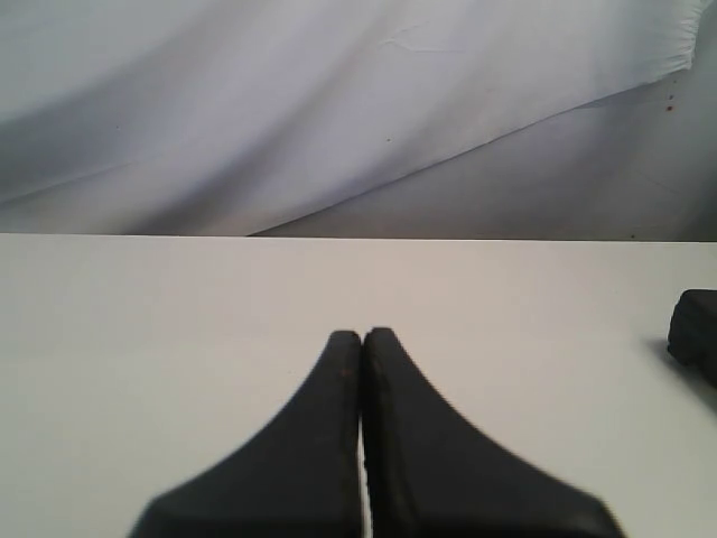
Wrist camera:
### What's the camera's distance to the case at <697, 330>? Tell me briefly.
The case at <697, 330> lies at roughly 458 mm from the camera.

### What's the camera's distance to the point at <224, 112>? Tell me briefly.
The point at <224, 112> lies at roughly 835 mm from the camera.

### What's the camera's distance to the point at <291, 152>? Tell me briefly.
The point at <291, 152> lies at roughly 879 mm from the camera.

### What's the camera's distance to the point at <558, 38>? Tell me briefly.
The point at <558, 38> lies at roughly 876 mm from the camera.

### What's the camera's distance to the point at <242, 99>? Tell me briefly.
The point at <242, 99> lies at roughly 831 mm from the camera.

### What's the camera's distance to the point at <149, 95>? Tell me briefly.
The point at <149, 95> lies at roughly 810 mm from the camera.

